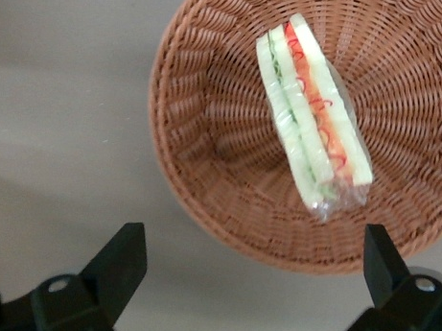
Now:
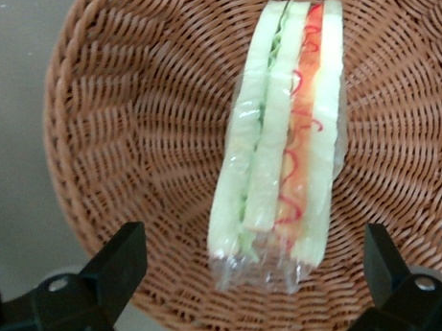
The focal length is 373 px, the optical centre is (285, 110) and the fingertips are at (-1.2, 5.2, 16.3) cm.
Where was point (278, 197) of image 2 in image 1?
[328, 157]
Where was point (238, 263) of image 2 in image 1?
[327, 204]
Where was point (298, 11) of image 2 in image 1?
[278, 36]
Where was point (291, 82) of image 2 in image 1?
[299, 86]
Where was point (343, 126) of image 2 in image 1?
[344, 93]
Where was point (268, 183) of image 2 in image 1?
[317, 153]
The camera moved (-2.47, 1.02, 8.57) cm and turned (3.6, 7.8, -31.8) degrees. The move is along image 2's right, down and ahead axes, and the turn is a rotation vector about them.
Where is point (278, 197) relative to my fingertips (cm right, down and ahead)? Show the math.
Same point in image 1: (328, 157)
Lens distortion: small
Corrected for the turn = (328, 157) rotated by (-3.6, -7.8, 31.8) degrees = (242, 182)
Shift in x = 242 − 278 = -36 px
Pixels from centre = 242 − 285 = -43 px
Depth = (focal length × move right − pixels from centre × move ahead) ÷ shift = (373 × (-2.47) − (-43) × 8.57) ÷ (-36) = (-921.31 − (-368.51)) ÷ (-36) = -552.8 ÷ (-36) = 15.4 cm
Right of the camera = (x − centre x) × depth ÷ focal length = (278 − 285) × 15.4 ÷ 373 = -0.3 cm
Down from the camera = (y − centre y) × depth ÷ focal length = (197 − 110) × 15.4 ÷ 373 = 3.6 cm
Offset = (right, down, depth) − fingertips = (-0.3, 3.6, 15.4) − (-1.2, 5.2, 16.3) = (0.9, -1.6, -0.9) cm
Between the fingers? maybe
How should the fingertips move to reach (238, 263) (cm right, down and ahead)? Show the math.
Same point in image 1: (327, 204)
Lens distortion: small
Corrected for the turn = (327, 204) rotated by (-3.6, -7.8, 31.8) degrees = (215, 223)
Shift in y = 223 − 263 = -40 px
Pixels from centre = 223 − 110 = 113 px
Depth = (focal length × move down − pixels from centre × move ahead) ÷ shift = (373 × 1.02 − 113 × 8.57) ÷ (-40) = (380.46 − 968.41) ÷ (-40) = -587.95 ÷ (-40) = 14.7 cm
Right of the camera = (x − centre x) × depth ÷ focal length = (238 − 285) × 14.7 ÷ 373 = -1.9 cm
Down from the camera = (y − centre y) × depth ÷ focal length = (263 − 110) × 14.7 ÷ 373 = 6.0 cm
Offset = (right, down, depth) − fingertips = (-1.9, 6.0, 14.7) − (-1.2, 5.2, 16.3) = (-0.7, 0.8, -1.6) cm
Between the fingers? yes
